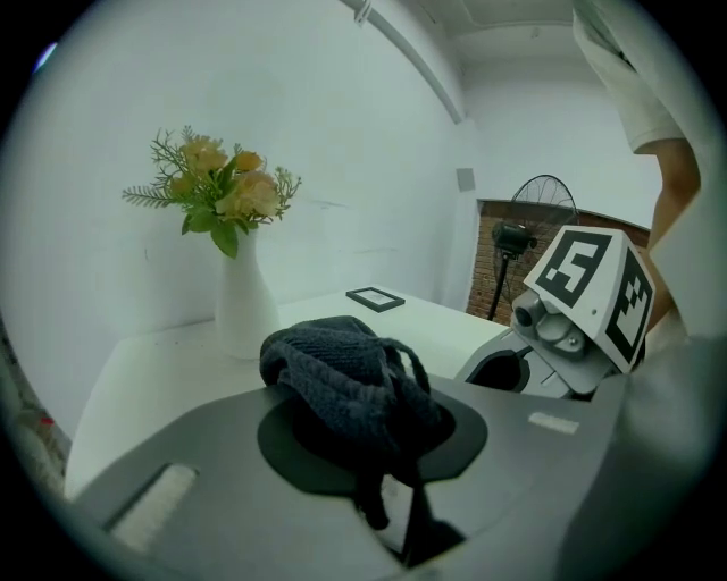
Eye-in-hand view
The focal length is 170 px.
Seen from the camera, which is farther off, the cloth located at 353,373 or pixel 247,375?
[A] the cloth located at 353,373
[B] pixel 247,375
B
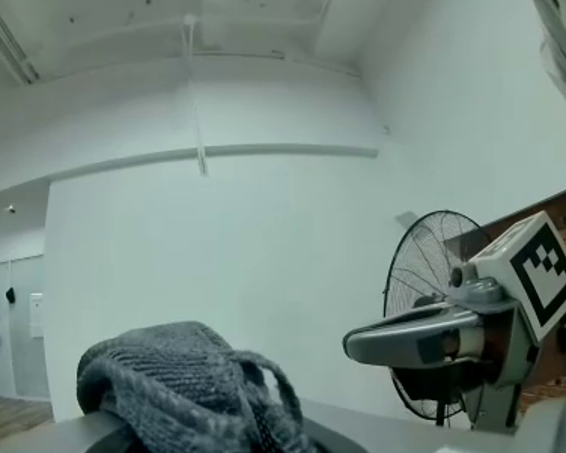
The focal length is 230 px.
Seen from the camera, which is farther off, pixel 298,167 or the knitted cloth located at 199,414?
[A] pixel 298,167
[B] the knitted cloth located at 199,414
A
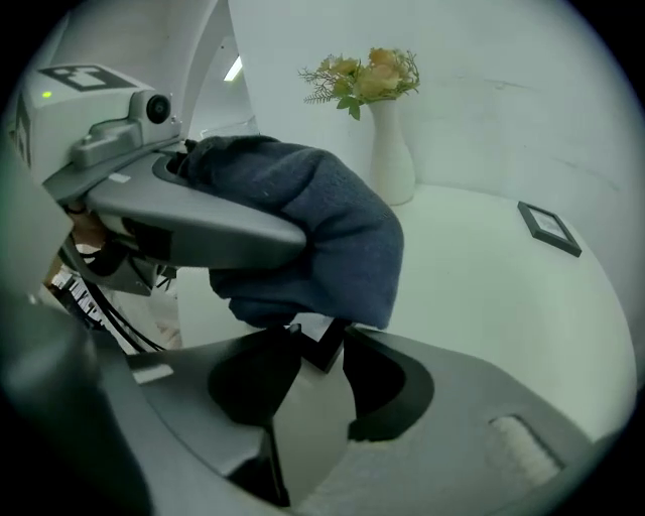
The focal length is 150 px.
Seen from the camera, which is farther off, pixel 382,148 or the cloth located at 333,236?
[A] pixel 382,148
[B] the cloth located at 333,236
A
